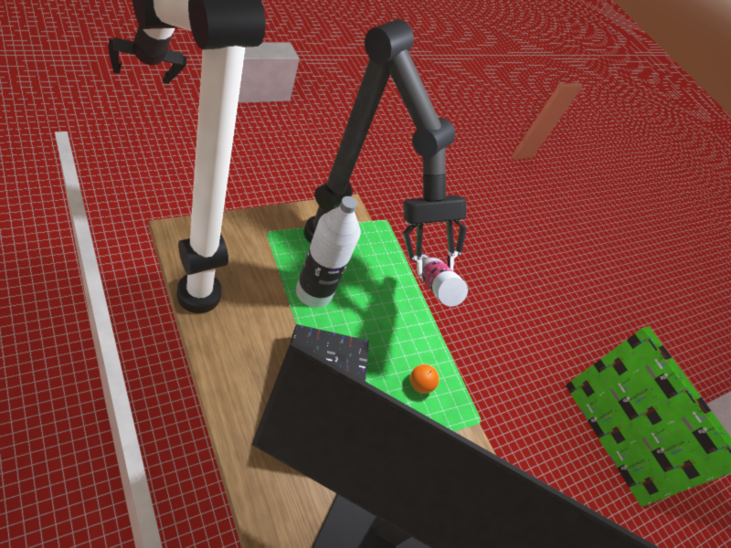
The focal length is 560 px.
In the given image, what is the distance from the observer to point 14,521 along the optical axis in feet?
5.418

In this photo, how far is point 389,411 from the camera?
677mm

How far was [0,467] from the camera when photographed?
1.720m

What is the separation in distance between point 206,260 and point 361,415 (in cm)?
50.0

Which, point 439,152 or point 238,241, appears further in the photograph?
point 238,241

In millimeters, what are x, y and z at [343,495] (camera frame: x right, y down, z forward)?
(-37, 368, 929)

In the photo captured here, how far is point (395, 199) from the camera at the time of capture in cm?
292.1

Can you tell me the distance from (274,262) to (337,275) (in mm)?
203

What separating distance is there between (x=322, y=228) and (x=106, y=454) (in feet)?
4.111

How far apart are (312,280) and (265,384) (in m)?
0.238

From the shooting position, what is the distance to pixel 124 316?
211.9 centimetres

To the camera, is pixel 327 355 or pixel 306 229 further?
pixel 306 229

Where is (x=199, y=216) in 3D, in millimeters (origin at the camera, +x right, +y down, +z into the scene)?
(-287, -100, 967)

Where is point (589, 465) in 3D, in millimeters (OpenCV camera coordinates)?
(936, 798, 2331)

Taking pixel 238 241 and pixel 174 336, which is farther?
pixel 174 336

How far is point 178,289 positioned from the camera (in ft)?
3.824

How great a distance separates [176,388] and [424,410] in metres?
1.153

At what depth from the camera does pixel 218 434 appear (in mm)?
1051

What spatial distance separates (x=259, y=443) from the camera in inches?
36.23

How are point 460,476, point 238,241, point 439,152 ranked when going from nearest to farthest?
point 460,476 < point 439,152 < point 238,241

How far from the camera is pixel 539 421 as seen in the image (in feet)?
7.825

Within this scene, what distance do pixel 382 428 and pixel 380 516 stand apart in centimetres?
29.1

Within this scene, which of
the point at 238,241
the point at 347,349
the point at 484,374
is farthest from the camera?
the point at 484,374
